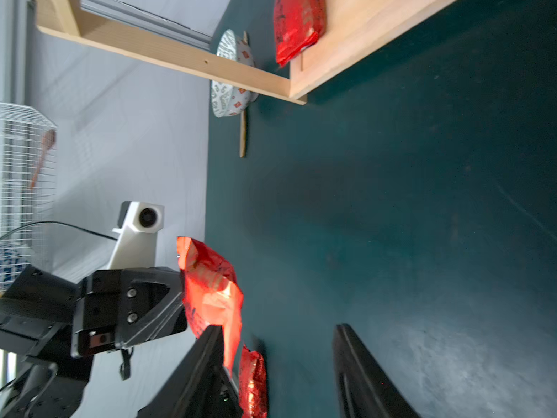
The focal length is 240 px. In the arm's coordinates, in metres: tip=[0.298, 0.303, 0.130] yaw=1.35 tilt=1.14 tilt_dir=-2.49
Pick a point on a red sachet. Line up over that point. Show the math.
Red sachet: at (253, 400)
Going straight down, the gripper lands at: (431, 305)
Offset right in the picture ≈ -0.234 m
Offset up in the picture ≈ -0.160 m
Picture right, in the arm's axes = (cos(yaw), sin(yaw)) = (cos(1.35), sin(1.35)) = (0.219, 0.976)
Picture up, in the arm's axes = (-sin(yaw), cos(yaw)) = (-0.976, 0.219)
Move = offset right × picture right + offset up × picture up = -0.234 × (0.219, 0.976) + (-0.160) × (-0.976, 0.219) = (0.105, -0.263) m
New position = tip + move = (0.298, 0.303) + (0.105, -0.263) = (0.403, 0.040) m
Distance to move = √(0.105² + (-0.263)²) = 0.283 m
Already lined up (within 0.02 m)? 0.283 ≥ 0.02, so no
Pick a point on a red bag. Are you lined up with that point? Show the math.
Red bag: at (298, 11)
Going straight down, the gripper lands at: (431, 305)
Offset right in the picture ≈ -0.064 m
Offset up in the picture ≈ 0.233 m
Picture right, in the arm's axes = (cos(yaw), sin(yaw)) = (cos(1.35), sin(1.35)) = (0.219, 0.976)
Picture up, in the arm's axes = (-sin(yaw), cos(yaw)) = (-0.976, 0.219)
Move = offset right × picture right + offset up × picture up = -0.064 × (0.219, 0.976) + 0.233 × (-0.976, 0.219) = (-0.241, -0.011) m
New position = tip + move = (0.298, 0.303) + (-0.241, -0.011) = (0.057, 0.292) m
Distance to move = √((-0.241)² + (-0.011)²) = 0.241 m
Lined up (within 0.02 m)? 0.241 ≥ 0.02, so no
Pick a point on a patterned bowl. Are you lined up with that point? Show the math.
Patterned bowl: at (232, 99)
Going straight down, the gripper lands at: (431, 305)
Offset right in the picture ≈ -0.215 m
Offset up in the picture ≈ 0.228 m
Picture right, in the arm's axes = (cos(yaw), sin(yaw)) = (cos(1.35), sin(1.35)) = (0.219, 0.976)
Picture up, in the arm's axes = (-sin(yaw), cos(yaw)) = (-0.976, 0.219)
Move = offset right × picture right + offset up × picture up = -0.215 × (0.219, 0.976) + 0.228 × (-0.976, 0.219) = (-0.270, -0.160) m
New position = tip + move = (0.298, 0.303) + (-0.270, -0.160) = (0.028, 0.143) m
Distance to move = √((-0.270)² + (-0.160)²) = 0.314 m
Lined up (within 0.02 m)? 0.314 ≥ 0.02, so no
